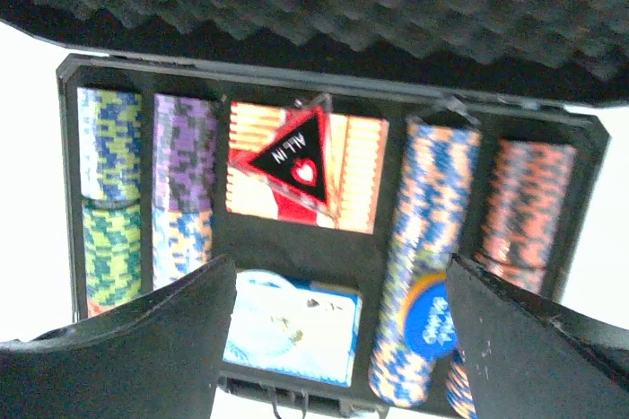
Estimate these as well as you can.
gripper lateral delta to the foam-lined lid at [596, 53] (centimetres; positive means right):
+11.9
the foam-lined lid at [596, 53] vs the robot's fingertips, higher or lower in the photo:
higher
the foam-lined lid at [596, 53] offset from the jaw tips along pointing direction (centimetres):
9.0
